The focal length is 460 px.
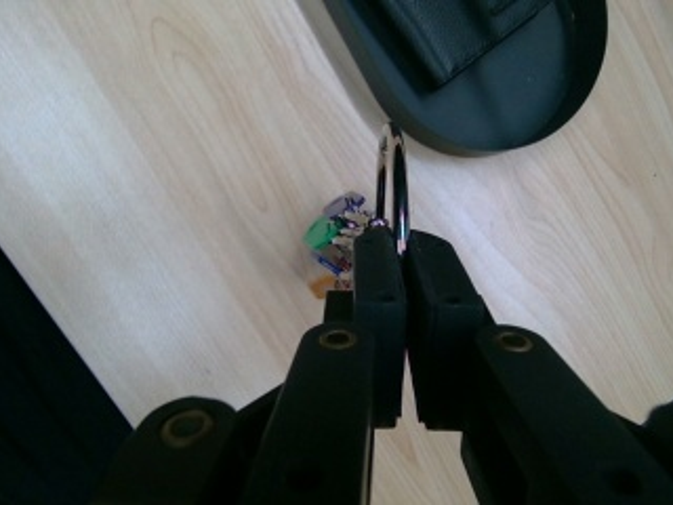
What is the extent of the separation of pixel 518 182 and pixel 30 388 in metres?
0.331

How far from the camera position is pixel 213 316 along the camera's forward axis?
0.281 meters

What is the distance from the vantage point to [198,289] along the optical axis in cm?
27.9

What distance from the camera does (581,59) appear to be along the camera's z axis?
11.53 inches

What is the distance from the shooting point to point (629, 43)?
30.9 centimetres

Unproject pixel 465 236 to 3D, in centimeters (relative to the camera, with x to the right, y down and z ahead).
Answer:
(8.6, -1.1, 30.1)

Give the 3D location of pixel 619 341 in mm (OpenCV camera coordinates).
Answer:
(208, 66, 324)

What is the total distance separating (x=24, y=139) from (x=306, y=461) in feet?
0.930

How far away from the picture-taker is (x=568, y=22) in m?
0.298

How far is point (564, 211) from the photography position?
0.310m

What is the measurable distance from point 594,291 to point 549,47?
0.172 meters

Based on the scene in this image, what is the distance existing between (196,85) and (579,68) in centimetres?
24.5

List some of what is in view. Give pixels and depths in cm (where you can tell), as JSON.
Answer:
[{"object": "tray", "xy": [549, 95], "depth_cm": 30.0}, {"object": "charms", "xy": [333, 247], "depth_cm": 28.0}, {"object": "ring", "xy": [396, 173]}]

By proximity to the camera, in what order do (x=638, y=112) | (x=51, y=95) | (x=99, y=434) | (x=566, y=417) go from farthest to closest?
(x=638, y=112), (x=99, y=434), (x=51, y=95), (x=566, y=417)

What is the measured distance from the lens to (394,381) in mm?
82

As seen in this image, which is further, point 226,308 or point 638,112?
point 638,112

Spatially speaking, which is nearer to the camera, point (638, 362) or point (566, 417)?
point (566, 417)

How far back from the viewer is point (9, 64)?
0.258 metres
